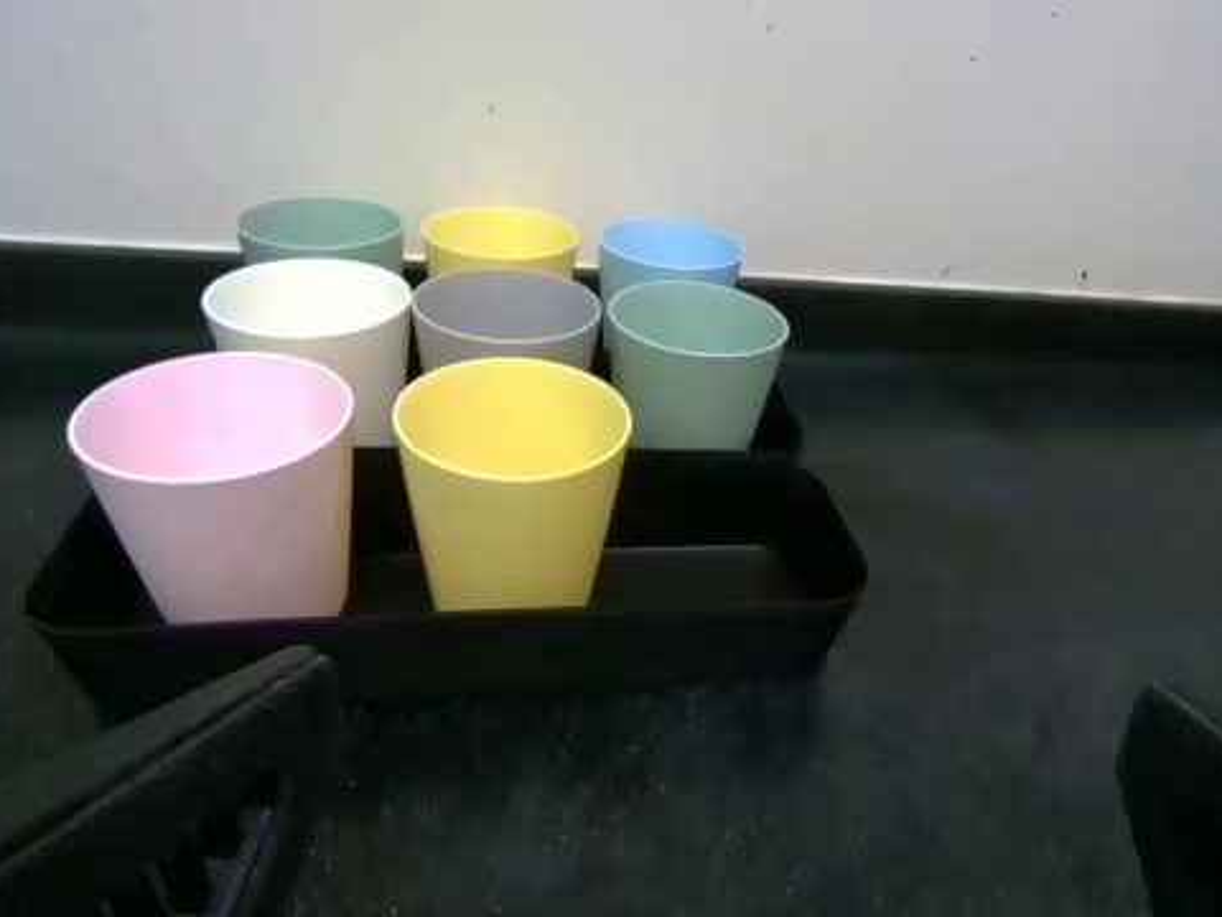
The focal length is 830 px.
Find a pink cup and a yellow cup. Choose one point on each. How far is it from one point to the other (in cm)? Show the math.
Pink cup: pixel (225, 485), depth ≈ 22.0 cm
Yellow cup: pixel (507, 480), depth ≈ 22.6 cm
Difference across the image ≈ 7.5 cm
Depth difference = 22.6 - 22.0 = 0.6 cm
Total distance = sqrt(difference across the image^2 + depth difference^2) = sqrt(7.5^2 + 0.6^2) = 7.5 cm
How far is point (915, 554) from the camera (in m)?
0.368
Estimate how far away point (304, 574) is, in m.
0.261
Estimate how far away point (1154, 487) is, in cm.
44.3
